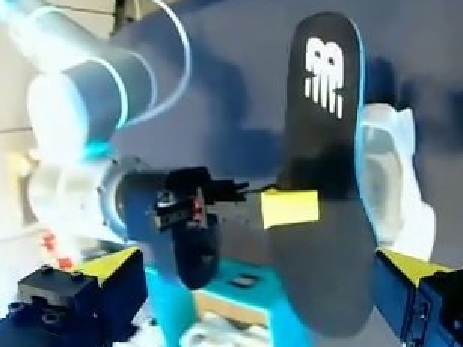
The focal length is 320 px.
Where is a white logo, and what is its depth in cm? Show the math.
Location: (321, 56)
Edge pixels: (324, 42), (324, 109)
Apparent size = 109 - 42 = 67 px
True size ≈ 4.9 cm
Distance = focal length · true size / apparent size = 320 · 4.9 / 67 = 23.4 cm
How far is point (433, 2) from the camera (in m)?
0.425
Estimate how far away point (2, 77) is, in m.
1.476
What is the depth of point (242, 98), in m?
0.653
